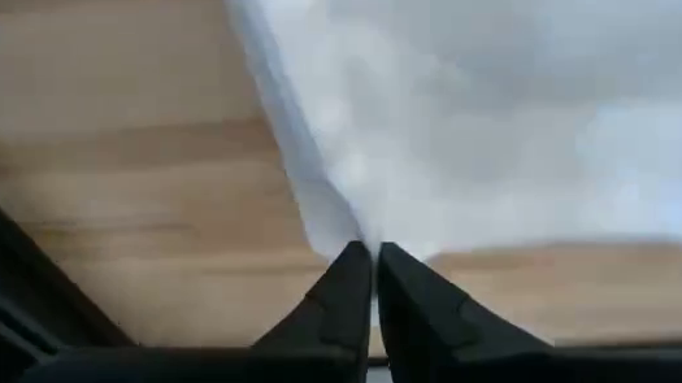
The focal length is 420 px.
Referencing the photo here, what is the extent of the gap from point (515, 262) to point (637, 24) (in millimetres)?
105

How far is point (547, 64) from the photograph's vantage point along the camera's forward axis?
0.11 m

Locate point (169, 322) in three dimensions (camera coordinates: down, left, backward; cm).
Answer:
(6.9, 9.1, -22.0)

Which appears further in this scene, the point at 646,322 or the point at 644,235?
the point at 646,322

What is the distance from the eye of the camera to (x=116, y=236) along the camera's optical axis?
6.57 inches

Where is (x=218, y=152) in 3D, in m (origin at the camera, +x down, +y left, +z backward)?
(-0.013, 0.040, -0.135)

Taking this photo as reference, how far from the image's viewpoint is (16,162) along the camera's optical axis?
0.14 m

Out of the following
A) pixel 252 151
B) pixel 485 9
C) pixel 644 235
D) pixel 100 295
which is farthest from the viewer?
pixel 100 295

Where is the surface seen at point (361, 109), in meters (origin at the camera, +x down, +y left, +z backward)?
(-0.024, -0.006, -0.125)

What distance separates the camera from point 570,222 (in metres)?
0.16

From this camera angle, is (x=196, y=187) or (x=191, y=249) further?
(x=191, y=249)

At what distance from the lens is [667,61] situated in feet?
0.37

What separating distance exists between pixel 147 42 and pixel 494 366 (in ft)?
0.36

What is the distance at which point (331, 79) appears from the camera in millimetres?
118

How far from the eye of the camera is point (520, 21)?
0.344 feet

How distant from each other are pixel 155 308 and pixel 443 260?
0.14 meters

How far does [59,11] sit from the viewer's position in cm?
10.1

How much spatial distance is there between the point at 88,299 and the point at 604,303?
0.830ft

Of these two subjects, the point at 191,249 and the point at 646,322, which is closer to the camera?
the point at 191,249

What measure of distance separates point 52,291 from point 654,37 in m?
0.24

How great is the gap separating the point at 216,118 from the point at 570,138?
0.359 ft

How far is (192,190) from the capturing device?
148 millimetres

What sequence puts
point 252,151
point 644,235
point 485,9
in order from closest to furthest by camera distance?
1. point 485,9
2. point 252,151
3. point 644,235
